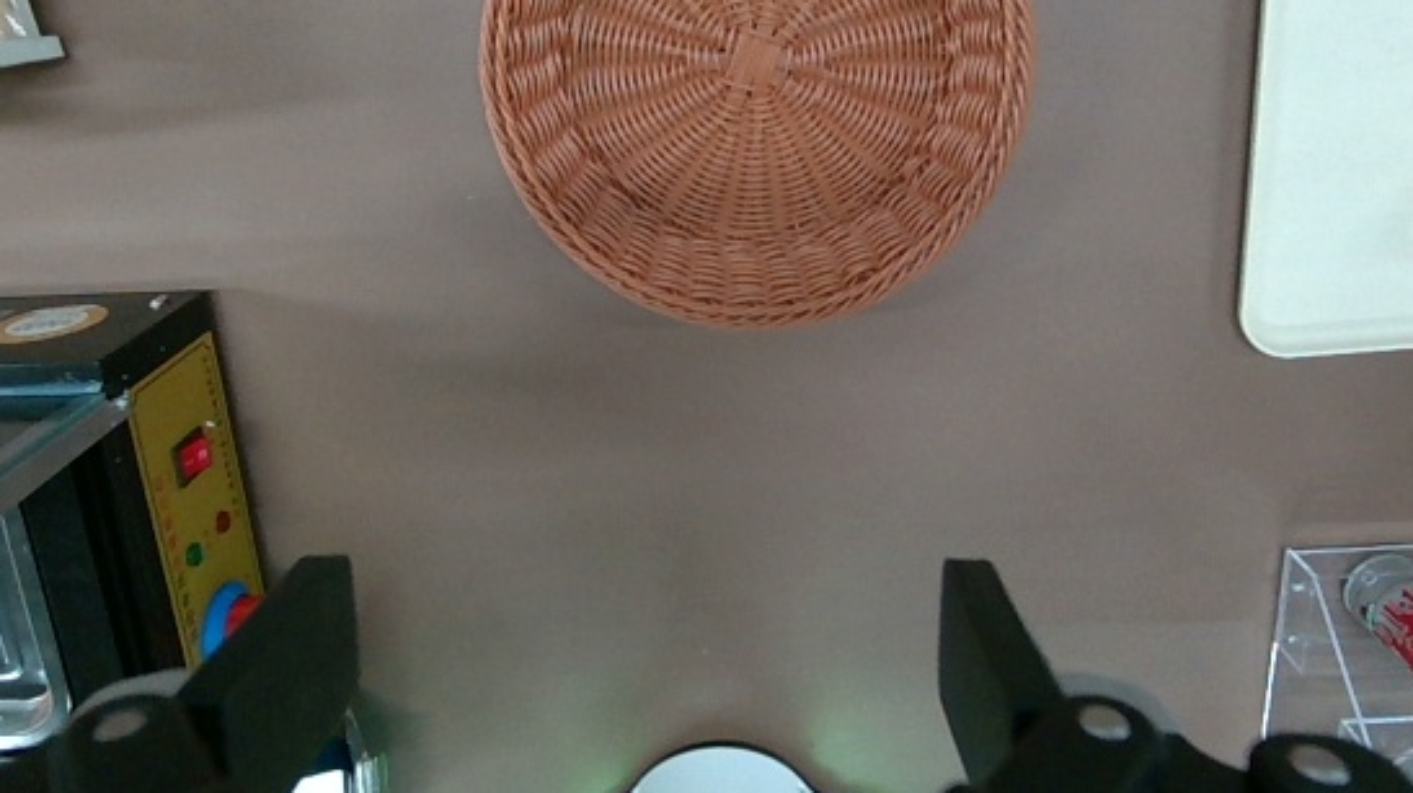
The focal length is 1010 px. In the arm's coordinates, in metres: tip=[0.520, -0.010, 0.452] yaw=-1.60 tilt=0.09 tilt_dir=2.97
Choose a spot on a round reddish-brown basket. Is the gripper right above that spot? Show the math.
Round reddish-brown basket: at (760, 21)
Going straight down, the gripper lands at: (714, 152)
Offset right in the picture ≈ 0.027 m
Offset up in the picture ≈ 0.075 m
Picture right, in the arm's axes = (cos(yaw), sin(yaw)) = (cos(-1.60), sin(-1.60)) = (-0.029, -1.000)
Picture up, in the arm's axes = (-sin(yaw), cos(yaw)) = (1.000, -0.029)
Move = offset right * picture right + offset up * picture up = 0.027 * (-0.029, -1.000) + 0.075 * (1.000, -0.029) = (0.074, -0.029) m
Target = tip + move = (0.520, -0.010) + (0.074, -0.029) = (0.594, -0.039) m
Length of the move = sqrt(0.074^2 + (-0.029)^2) = 0.079 m
Lined up (within 0.02 m)? 0.079 >= 0.02, so no
